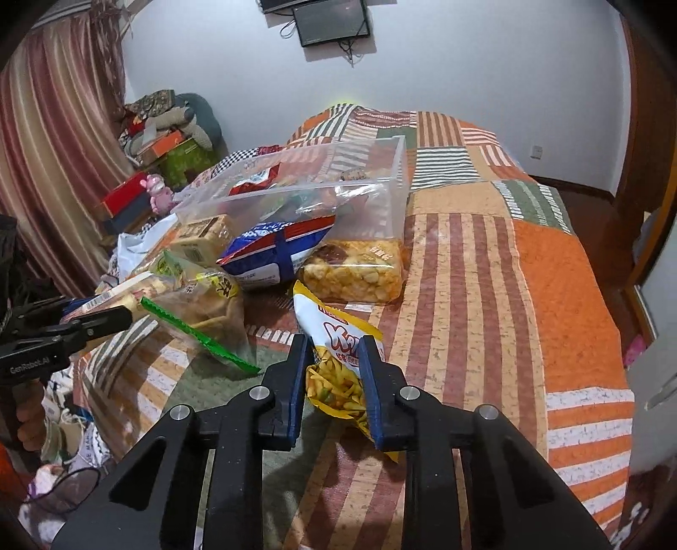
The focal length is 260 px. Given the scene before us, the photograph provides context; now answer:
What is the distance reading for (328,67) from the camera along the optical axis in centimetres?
113.4

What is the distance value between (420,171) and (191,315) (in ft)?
1.55

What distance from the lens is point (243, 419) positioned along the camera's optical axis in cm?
6.2

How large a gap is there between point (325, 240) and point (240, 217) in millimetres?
91

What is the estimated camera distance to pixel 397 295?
18.1cm

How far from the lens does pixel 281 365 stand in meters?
0.09

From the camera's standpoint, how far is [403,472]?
9.5 centimetres

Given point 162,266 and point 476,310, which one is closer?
point 476,310

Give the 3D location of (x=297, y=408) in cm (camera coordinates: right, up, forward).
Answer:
(-1.0, -3.9, 7.3)

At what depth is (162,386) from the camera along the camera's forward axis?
0.15 m

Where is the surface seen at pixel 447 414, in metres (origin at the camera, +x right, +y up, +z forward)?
(0.034, -0.039, 0.064)

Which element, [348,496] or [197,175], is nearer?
[348,496]

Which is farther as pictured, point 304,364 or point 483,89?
point 483,89

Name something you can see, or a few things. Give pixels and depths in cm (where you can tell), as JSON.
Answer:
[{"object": "yellow snack bag", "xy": [338, 380]}, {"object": "clear box", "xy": [393, 186]}, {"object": "puffed-snack pack", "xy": [355, 270], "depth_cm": 17.9}, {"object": "quilt", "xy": [529, 275], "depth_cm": 17.4}, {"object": "green-edged bag", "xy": [203, 296], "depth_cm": 14.9}]

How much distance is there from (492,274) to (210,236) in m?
0.25

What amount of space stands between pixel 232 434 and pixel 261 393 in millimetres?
19

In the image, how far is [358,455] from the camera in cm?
10.5

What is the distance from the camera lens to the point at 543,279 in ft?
0.55
